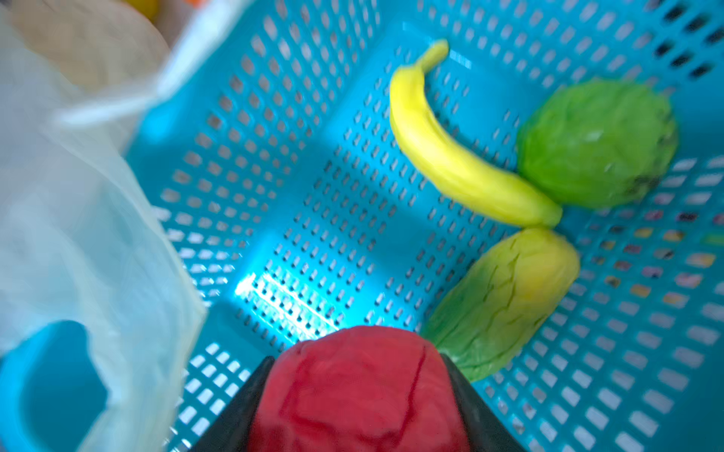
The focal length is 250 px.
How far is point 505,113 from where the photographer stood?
19.7cm

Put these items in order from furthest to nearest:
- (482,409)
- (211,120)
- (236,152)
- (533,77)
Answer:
(533,77)
(236,152)
(211,120)
(482,409)

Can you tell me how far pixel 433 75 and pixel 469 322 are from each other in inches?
6.87

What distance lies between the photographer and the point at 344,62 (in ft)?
0.62

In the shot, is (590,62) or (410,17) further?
(410,17)

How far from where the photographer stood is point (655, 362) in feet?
0.37

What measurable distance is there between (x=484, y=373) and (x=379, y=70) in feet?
0.72

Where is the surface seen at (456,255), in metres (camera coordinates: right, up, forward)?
(0.078, -0.023, 0.198)

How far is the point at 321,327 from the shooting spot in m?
0.21

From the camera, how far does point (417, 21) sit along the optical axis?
0.643 ft

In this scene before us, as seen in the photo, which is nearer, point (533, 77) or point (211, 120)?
point (211, 120)

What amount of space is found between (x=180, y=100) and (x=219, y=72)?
0.072ft

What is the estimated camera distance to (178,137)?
0.12m

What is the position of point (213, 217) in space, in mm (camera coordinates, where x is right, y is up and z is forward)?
(-94, 4, 167)

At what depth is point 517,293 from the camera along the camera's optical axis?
0.15m

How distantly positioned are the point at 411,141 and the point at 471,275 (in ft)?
0.31

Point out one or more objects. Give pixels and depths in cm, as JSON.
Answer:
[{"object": "teal basket", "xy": [313, 196], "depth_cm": 21.1}, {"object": "banana", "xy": [451, 156], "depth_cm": 16.3}, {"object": "green lumpy fruit", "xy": [595, 144], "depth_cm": 13.2}, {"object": "red fruit", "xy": [353, 391], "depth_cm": 6.1}, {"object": "mango", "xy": [505, 301], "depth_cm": 15.3}]

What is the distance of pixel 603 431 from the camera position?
116 mm
